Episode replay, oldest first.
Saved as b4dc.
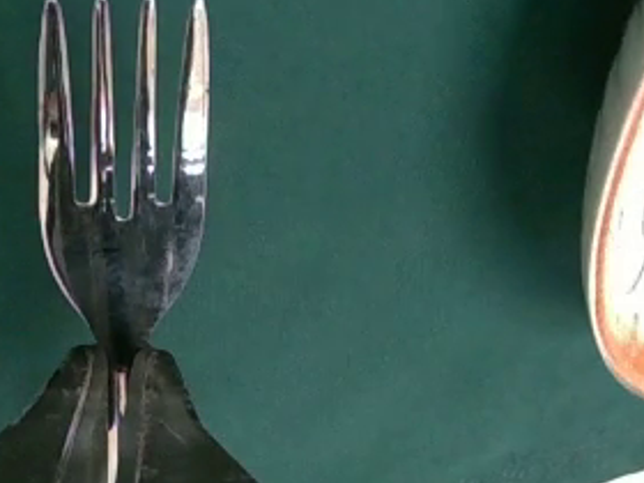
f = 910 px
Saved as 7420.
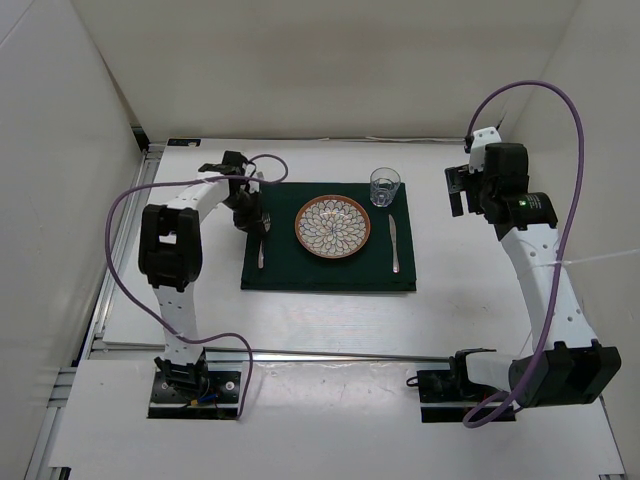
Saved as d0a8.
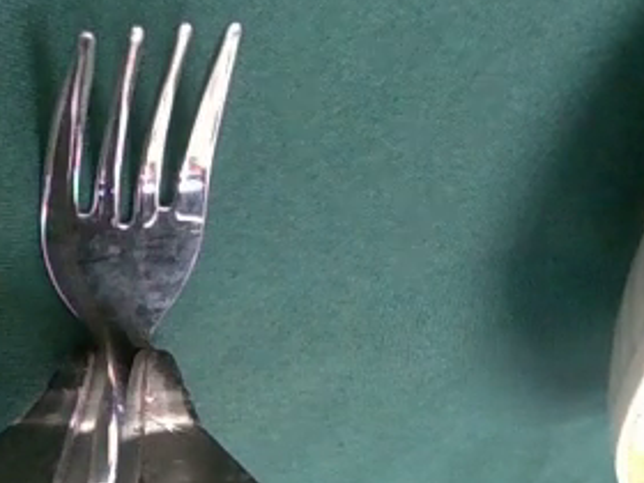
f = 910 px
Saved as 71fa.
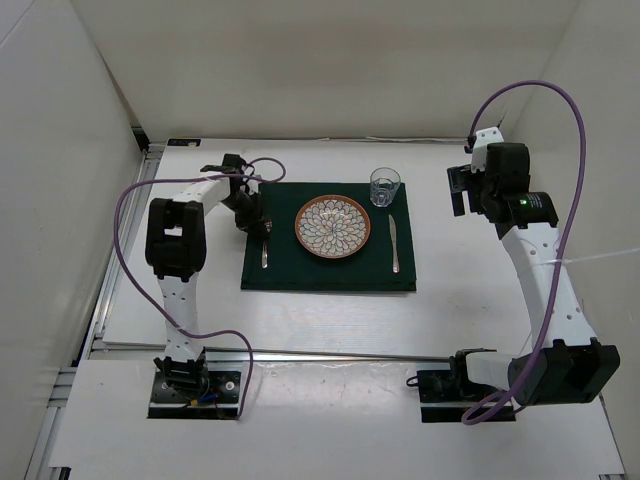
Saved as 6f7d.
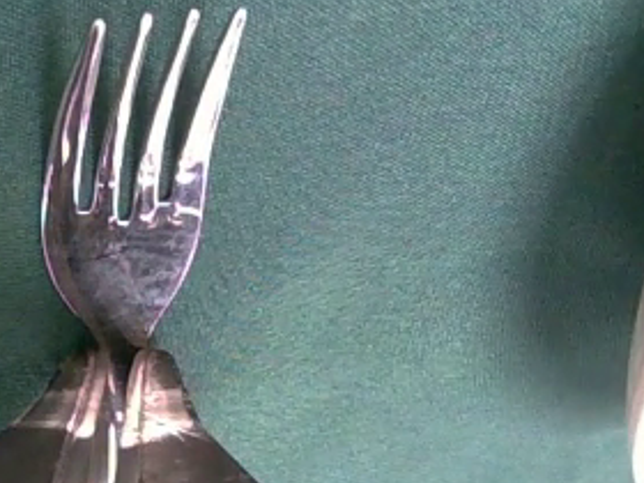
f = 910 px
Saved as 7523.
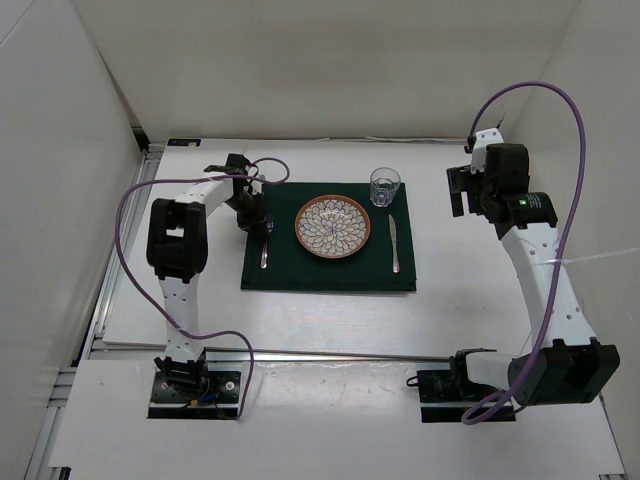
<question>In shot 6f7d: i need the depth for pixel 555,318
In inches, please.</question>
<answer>8.3in</answer>
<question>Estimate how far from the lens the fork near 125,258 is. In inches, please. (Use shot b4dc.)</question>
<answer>5.0in</answer>
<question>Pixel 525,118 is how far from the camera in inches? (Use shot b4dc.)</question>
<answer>8.0in</answer>
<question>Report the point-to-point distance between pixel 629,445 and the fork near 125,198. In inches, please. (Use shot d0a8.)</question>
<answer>4.6in</answer>
